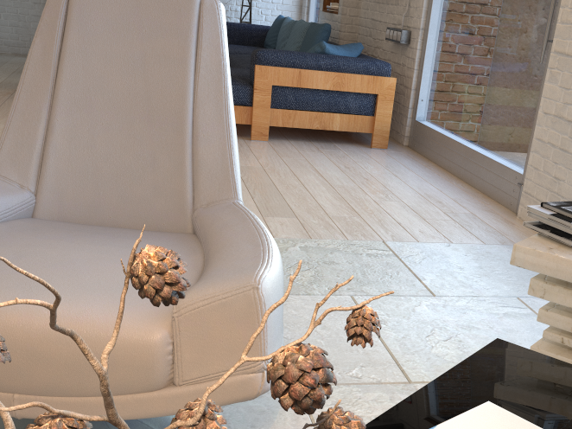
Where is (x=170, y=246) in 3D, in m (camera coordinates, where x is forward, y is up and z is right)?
(1.87, -0.08, -0.28)

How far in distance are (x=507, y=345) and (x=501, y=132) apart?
327 centimetres

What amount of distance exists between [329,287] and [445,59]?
10.7ft

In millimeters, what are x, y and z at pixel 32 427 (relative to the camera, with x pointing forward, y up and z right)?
(457, -129, -154)

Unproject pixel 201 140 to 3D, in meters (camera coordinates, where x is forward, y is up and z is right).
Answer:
(2.03, 0.19, -0.22)

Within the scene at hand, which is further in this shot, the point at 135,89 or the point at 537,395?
the point at 135,89

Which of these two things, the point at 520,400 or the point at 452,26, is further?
the point at 452,26

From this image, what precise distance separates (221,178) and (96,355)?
0.71m

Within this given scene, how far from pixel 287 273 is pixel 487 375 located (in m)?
1.57

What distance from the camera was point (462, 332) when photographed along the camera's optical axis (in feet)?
8.47

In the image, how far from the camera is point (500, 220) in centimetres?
416

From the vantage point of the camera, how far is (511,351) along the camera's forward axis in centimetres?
163

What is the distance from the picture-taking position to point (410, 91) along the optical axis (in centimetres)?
607

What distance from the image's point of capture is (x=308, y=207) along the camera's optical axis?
13.3 ft

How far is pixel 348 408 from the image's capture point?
2.00 metres

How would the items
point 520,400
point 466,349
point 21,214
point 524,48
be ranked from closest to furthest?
point 520,400, point 21,214, point 466,349, point 524,48

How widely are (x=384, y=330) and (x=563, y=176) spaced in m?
1.75

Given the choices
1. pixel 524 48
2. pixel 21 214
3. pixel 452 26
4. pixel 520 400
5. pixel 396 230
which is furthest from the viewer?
pixel 452 26

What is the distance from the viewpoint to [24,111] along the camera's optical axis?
6.83 ft

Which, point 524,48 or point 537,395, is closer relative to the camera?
point 537,395

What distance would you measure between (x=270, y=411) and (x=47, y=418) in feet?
5.12

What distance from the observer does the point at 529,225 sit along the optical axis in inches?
79.4

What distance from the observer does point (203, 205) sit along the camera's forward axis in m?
2.02
